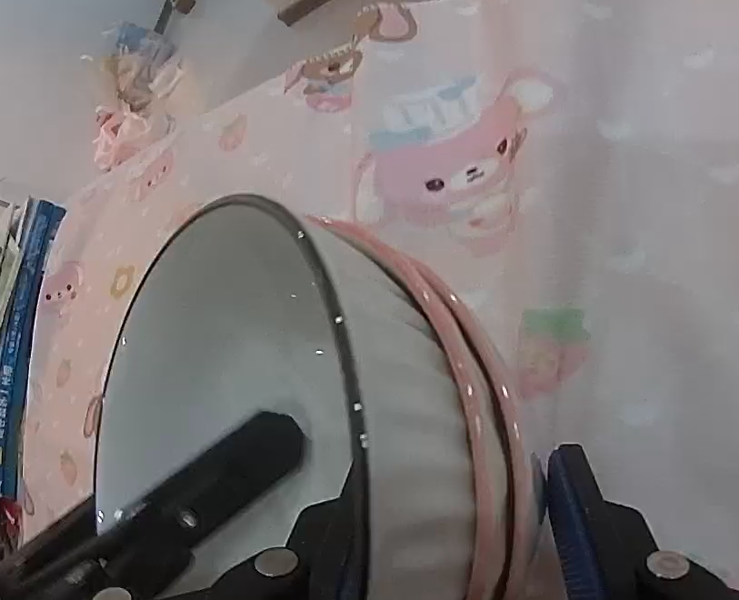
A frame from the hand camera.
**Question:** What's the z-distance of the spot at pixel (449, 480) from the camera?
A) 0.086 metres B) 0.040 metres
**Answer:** A

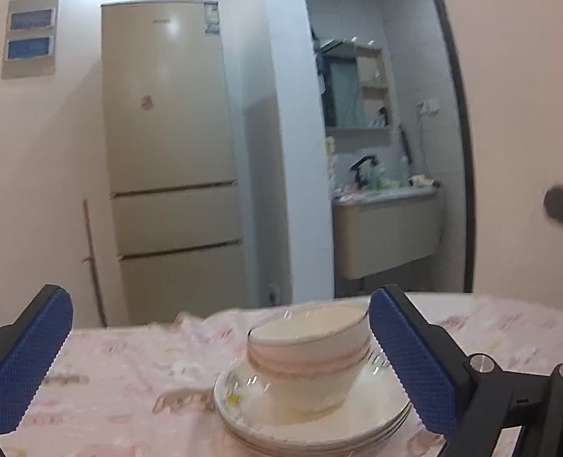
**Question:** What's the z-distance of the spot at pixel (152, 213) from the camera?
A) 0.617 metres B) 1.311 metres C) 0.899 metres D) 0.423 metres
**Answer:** B

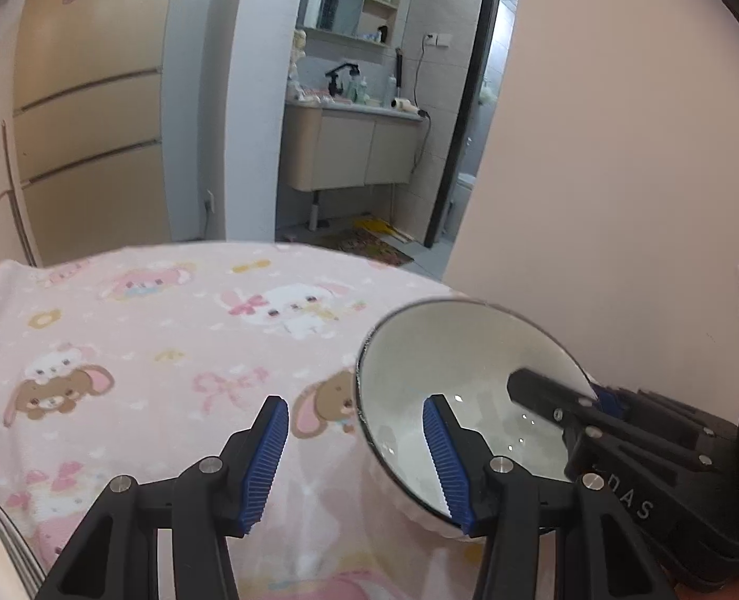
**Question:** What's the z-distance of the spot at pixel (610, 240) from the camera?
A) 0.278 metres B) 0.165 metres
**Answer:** A

